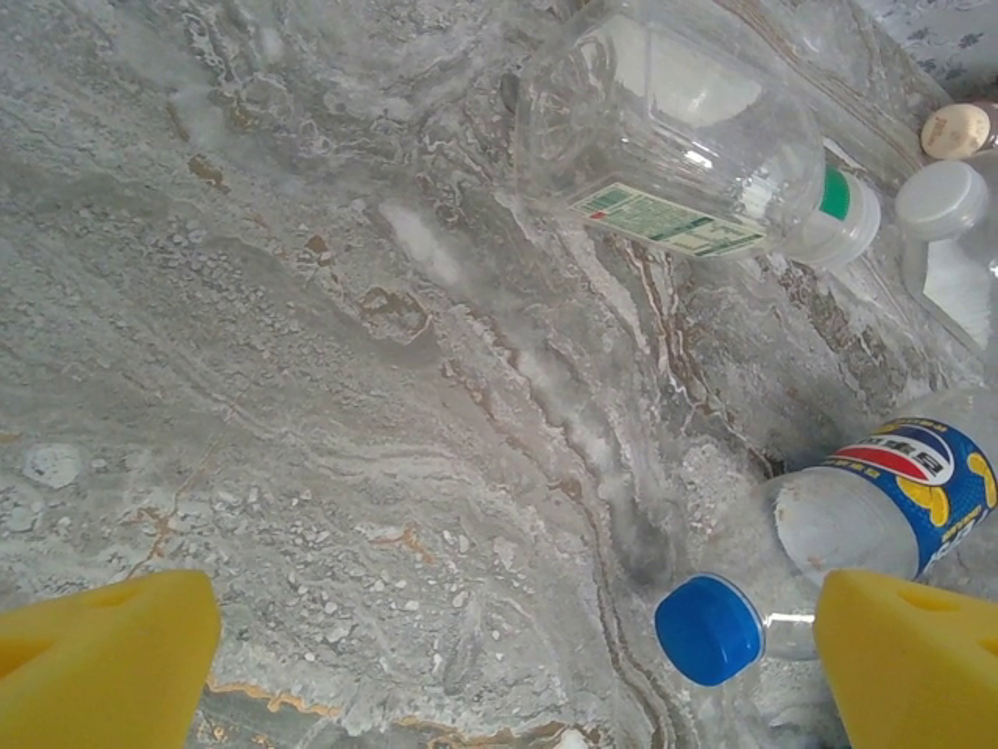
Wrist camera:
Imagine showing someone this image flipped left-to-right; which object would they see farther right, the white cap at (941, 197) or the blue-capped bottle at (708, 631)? the blue-capped bottle
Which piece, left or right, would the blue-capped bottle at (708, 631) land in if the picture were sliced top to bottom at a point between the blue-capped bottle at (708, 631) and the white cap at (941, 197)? left
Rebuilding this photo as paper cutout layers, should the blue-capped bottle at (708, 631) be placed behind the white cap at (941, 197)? no
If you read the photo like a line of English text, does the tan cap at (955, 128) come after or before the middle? after
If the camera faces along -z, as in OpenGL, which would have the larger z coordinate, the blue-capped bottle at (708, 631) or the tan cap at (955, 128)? the blue-capped bottle
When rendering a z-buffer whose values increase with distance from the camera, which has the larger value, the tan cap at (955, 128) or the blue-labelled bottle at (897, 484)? the tan cap
